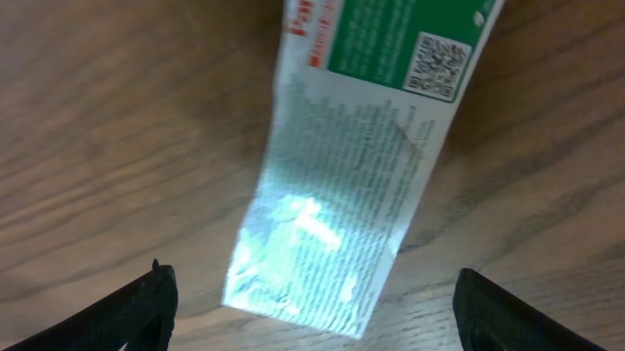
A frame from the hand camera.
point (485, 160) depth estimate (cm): 11
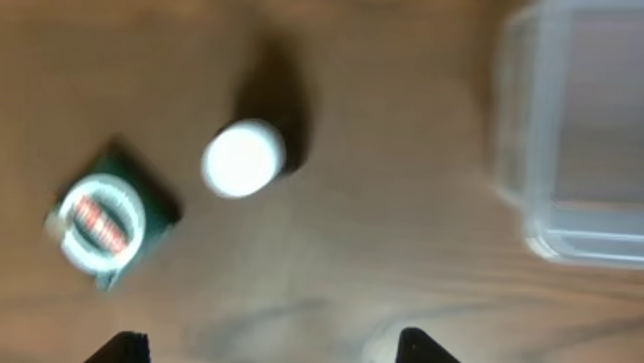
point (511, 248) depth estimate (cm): 35
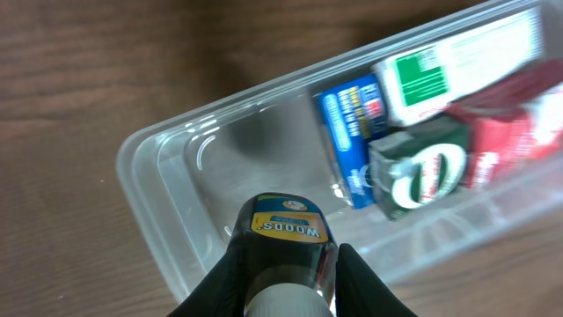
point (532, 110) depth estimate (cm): 18
